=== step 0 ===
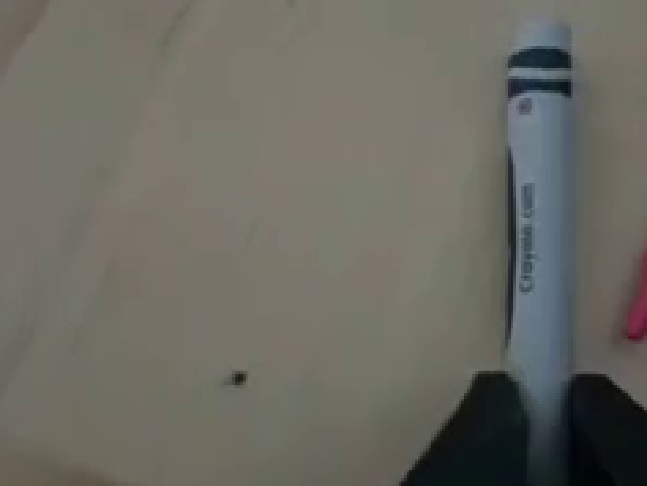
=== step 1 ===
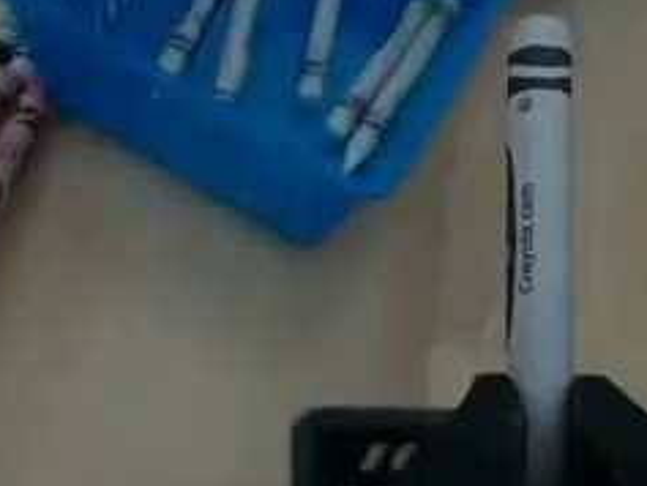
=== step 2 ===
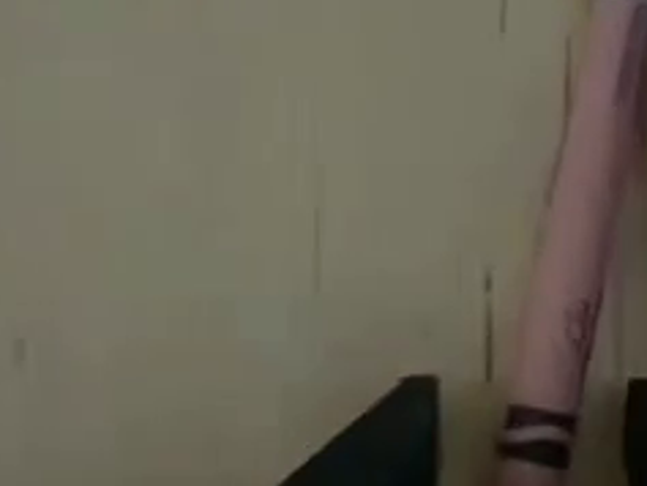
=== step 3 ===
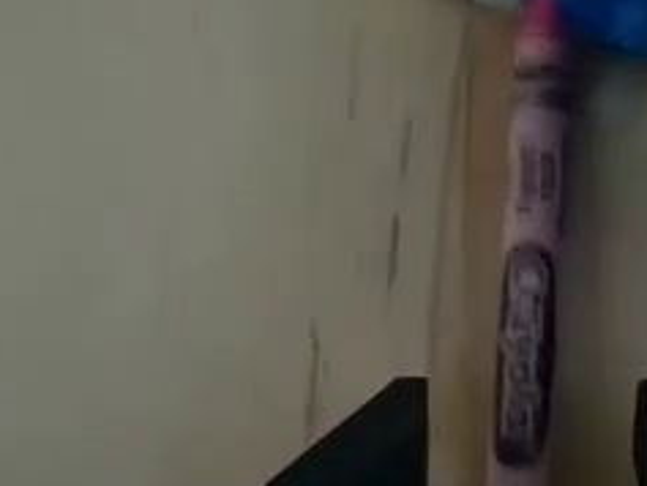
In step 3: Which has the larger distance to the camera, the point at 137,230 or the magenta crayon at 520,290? The point at 137,230.
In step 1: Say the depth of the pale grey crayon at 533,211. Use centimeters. 10.5 cm.
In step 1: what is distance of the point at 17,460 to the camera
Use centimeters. 22.5 cm.
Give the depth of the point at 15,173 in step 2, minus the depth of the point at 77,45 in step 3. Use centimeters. -2.5 cm.
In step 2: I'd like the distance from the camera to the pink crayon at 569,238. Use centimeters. 10.7 cm.
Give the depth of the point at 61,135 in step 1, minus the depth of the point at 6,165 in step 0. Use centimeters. 15.0 cm.
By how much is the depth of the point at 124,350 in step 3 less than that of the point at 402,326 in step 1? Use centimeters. 13.2 cm.
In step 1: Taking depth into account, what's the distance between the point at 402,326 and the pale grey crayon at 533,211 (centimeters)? 16.3 cm.
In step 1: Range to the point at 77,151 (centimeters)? 27.0 cm.
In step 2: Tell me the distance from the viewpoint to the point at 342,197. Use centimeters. 11.5 cm.
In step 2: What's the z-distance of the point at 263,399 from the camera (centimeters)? 11.2 cm.
